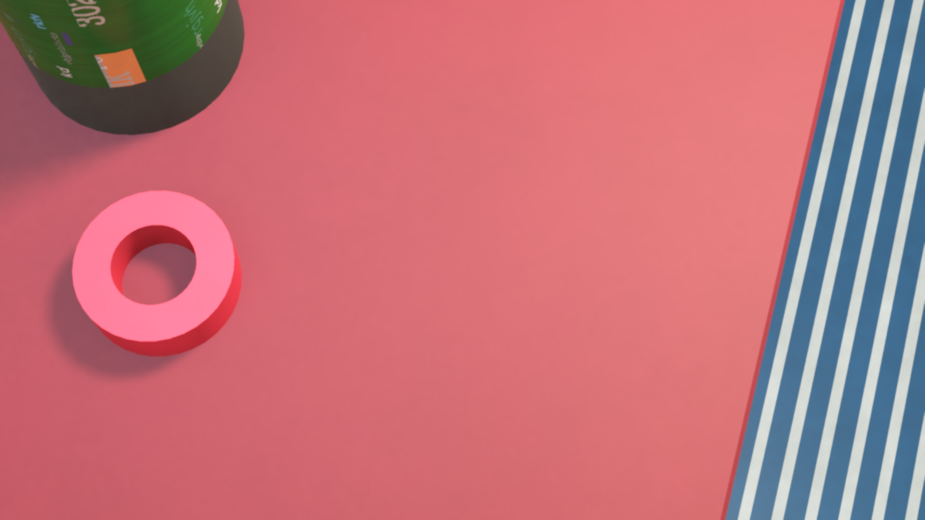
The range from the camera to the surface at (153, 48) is 0.494 m.
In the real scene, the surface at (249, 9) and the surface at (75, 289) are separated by 0.143 m, point to point.
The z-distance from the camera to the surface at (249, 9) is 0.568 m.
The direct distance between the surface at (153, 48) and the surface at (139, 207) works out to 0.062 m.
